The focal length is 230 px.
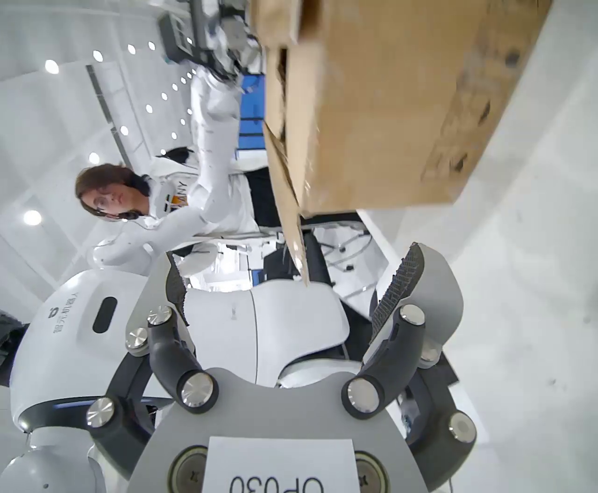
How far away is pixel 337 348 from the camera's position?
17.72 inches

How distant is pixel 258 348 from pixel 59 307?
1.103ft

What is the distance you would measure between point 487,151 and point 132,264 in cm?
69.6

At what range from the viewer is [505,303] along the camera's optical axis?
0.169 m

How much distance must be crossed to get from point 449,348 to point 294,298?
29.6 centimetres

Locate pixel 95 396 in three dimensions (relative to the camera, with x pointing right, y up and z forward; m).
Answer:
(-0.275, -0.230, 0.312)

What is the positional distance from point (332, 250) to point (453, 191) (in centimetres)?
174.3

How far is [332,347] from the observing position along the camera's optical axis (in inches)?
17.44

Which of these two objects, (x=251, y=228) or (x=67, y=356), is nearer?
(x=67, y=356)

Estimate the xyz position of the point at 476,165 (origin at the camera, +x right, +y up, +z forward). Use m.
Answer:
(0.169, 0.064, 0.183)

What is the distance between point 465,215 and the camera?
0.658 ft

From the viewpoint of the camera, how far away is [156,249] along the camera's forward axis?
0.622 m

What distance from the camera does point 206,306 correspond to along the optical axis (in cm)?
45.5

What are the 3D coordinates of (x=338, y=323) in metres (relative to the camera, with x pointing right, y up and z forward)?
(0.112, -0.177, 0.462)

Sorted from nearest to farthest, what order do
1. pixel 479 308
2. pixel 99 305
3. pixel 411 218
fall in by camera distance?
1. pixel 479 308
2. pixel 411 218
3. pixel 99 305

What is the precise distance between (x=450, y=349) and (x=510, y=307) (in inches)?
3.70

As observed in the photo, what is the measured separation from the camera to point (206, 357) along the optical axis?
39.0 cm

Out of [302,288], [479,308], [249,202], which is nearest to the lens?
[479,308]

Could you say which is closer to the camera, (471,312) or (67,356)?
(471,312)

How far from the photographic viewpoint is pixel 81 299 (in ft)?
1.206

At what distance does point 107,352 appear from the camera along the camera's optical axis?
340 mm

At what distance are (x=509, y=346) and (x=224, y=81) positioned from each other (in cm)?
56.8
